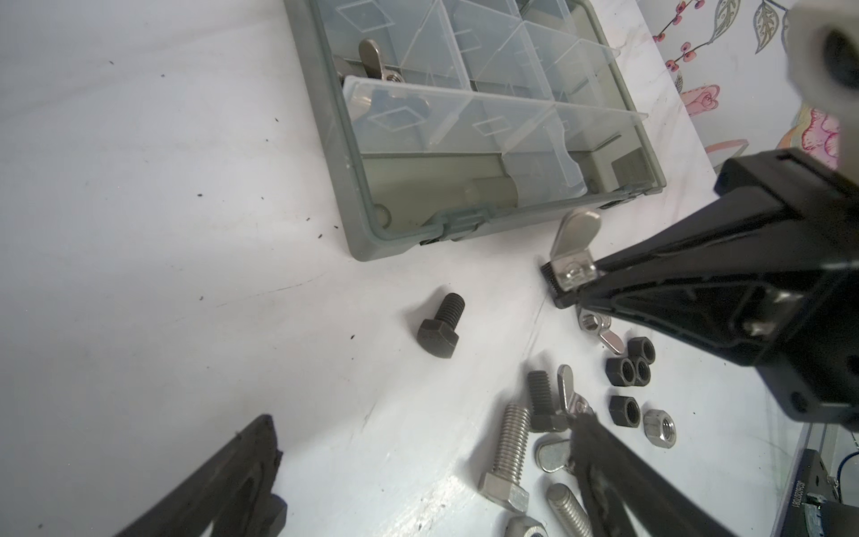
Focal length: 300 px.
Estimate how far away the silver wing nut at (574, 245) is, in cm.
14.4
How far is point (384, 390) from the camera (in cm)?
16.0
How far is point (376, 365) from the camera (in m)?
0.161
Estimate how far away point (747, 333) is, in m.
0.134
